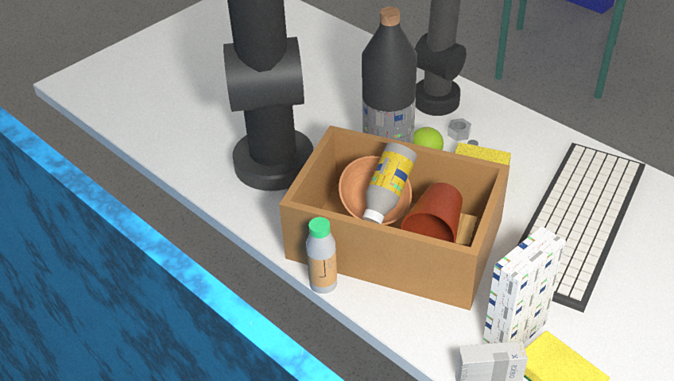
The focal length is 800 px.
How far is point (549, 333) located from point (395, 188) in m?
0.30

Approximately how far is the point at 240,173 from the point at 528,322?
1.829ft

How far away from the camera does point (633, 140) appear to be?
110.30 inches

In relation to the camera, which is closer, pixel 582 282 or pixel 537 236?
pixel 537 236

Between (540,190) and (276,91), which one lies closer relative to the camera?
(276,91)

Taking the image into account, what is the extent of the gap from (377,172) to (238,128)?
16.05 inches

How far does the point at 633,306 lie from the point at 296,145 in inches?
24.18

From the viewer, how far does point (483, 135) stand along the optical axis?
1.47 metres

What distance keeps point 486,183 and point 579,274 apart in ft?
0.65

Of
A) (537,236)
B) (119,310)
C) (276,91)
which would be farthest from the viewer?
(276,91)

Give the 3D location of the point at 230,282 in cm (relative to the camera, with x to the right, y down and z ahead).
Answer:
(-32.0, 27.5, 238.2)

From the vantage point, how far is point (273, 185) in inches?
53.63

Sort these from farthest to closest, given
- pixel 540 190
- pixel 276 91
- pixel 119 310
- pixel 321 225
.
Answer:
1. pixel 540 190
2. pixel 276 91
3. pixel 321 225
4. pixel 119 310

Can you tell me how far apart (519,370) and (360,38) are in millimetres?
906

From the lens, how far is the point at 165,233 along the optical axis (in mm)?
2539

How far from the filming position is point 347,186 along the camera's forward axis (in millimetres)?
1243

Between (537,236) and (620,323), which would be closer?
(537,236)

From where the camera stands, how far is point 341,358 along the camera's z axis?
2.17m

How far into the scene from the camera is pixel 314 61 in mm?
1664

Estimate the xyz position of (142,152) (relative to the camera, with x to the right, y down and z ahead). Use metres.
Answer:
(-0.358, -0.071, 1.465)

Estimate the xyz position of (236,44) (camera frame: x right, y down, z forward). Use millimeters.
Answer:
(-155, -225, 1222)

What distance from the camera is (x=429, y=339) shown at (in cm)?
113.7

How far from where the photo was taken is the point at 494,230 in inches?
48.72
